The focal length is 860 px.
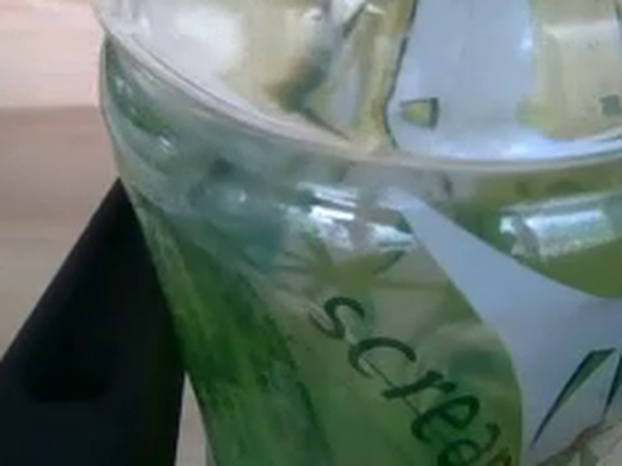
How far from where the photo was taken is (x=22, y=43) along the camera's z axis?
21.68 inches

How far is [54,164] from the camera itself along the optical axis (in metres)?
0.50

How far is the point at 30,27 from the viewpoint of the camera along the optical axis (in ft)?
1.78

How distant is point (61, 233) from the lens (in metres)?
0.45

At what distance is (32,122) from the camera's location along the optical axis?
55.2cm

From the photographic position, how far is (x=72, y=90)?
56.3 cm

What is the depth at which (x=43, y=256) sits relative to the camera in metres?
0.43

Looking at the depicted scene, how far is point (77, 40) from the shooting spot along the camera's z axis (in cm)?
54.4
